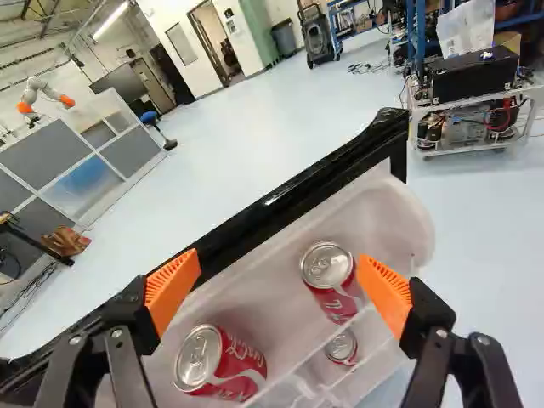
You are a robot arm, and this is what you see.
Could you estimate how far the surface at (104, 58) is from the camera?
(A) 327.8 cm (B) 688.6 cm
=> (B) 688.6 cm
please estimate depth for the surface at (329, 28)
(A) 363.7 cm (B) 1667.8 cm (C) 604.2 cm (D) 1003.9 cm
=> (A) 363.7 cm
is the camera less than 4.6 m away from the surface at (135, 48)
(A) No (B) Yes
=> (A) No
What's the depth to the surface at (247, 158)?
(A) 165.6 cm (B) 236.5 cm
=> (B) 236.5 cm
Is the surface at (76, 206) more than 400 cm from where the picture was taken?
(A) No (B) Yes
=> (A) No
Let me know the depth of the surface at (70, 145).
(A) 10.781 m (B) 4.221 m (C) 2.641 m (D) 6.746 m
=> (C) 2.641 m
